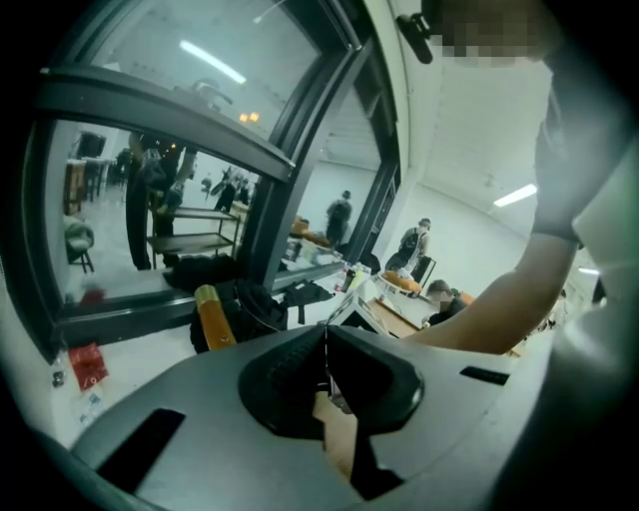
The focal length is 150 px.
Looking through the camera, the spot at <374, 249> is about 3.0 m away.
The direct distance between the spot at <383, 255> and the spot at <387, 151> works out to 1.9 m.
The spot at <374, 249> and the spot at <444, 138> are 2.3 m apart.
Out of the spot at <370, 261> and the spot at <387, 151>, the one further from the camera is the spot at <370, 261>.
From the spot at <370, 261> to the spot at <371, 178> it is 1.3 m.
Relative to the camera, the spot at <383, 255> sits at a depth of 2.9 m.
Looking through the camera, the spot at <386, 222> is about 2.8 m away.
